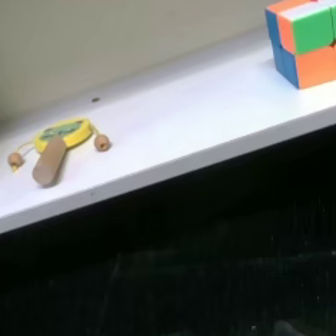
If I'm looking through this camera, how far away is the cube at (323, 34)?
33.9 centimetres.

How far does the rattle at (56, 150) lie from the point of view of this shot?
Roughly 35.2 centimetres from the viewpoint.

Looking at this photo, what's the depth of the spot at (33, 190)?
The camera is 32.5 centimetres from the spot at (33, 190).

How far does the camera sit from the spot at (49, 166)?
Somewhere near 32.7 centimetres.

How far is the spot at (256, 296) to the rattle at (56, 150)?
Close to 17.2 centimetres.

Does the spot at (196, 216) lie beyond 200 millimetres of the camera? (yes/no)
yes

